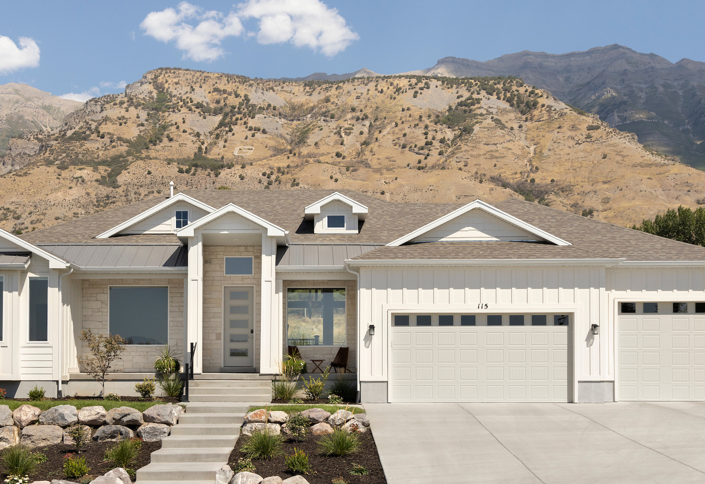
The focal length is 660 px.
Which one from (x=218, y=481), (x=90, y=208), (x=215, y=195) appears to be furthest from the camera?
(x=90, y=208)

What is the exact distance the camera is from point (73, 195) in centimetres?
7554

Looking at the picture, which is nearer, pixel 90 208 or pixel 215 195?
pixel 215 195

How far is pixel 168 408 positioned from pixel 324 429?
330 cm

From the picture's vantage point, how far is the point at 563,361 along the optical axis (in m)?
16.6

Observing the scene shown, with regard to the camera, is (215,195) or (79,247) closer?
(79,247)

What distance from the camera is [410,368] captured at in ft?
53.4

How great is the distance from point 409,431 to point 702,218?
36.0 m

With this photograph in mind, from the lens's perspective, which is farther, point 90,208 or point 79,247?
point 90,208

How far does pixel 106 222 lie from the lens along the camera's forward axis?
20853 millimetres

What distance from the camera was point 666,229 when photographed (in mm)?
47416

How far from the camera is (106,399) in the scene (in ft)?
49.8

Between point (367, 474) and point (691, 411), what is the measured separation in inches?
343

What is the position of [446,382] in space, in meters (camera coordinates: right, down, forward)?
(2.25, 3.38, 16.37)

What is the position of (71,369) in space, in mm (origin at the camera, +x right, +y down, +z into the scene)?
(-7288, 3312, 16777)

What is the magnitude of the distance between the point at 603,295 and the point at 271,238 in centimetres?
823

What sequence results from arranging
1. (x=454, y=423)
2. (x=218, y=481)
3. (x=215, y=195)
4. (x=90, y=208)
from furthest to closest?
(x=90, y=208) > (x=215, y=195) > (x=454, y=423) > (x=218, y=481)

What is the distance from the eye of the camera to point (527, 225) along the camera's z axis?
17.4 metres

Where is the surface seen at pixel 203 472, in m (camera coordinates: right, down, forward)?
(-2.47, 3.81, 10.96)

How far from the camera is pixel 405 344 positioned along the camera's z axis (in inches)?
641

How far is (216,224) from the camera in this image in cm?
1667

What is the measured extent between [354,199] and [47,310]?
9.95 metres

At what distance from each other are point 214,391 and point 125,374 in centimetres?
263
